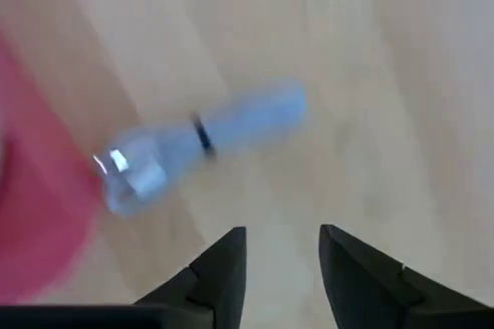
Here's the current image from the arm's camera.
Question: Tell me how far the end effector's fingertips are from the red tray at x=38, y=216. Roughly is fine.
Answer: 129 millimetres

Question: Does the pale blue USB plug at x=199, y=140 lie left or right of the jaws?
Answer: left

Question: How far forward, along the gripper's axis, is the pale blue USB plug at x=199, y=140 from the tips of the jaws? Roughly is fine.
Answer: 79 millimetres

